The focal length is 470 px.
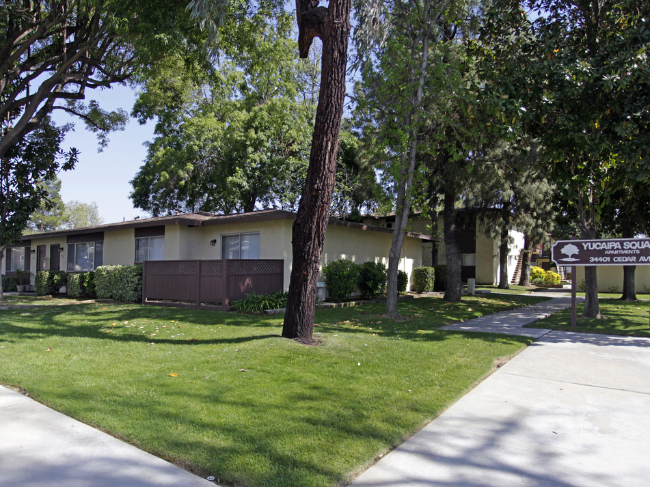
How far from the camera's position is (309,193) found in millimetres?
7700

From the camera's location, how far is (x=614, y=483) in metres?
3.47

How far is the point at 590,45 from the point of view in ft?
38.1

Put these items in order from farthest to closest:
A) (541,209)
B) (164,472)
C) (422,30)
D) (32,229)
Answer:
(32,229)
(541,209)
(422,30)
(164,472)

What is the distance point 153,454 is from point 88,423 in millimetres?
1019

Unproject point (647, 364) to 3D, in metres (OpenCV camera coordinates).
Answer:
(4.90, 1.84, 7.34)

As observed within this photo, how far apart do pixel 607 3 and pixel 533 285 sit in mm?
25543

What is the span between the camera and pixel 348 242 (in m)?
17.8

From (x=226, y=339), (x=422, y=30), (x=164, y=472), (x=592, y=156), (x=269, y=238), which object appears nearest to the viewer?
(x=164, y=472)

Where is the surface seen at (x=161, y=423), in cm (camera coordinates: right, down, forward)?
(-148, 163, 423)

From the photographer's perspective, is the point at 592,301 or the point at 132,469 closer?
the point at 132,469

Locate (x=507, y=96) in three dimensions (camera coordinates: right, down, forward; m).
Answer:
(4.16, -3.36, 10.93)

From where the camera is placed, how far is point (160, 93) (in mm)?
19129

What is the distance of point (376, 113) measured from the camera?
14077 millimetres

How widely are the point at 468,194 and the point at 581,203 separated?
5822 millimetres

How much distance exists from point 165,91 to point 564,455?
62.5ft

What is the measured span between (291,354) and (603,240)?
8106mm

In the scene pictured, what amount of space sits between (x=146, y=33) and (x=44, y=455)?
11.2 metres

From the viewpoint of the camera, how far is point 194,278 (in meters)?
14.4

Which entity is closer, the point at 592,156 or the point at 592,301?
the point at 592,156

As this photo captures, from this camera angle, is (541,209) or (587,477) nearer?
(587,477)

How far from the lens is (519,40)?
11.9m

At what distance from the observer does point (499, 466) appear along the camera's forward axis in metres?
3.68
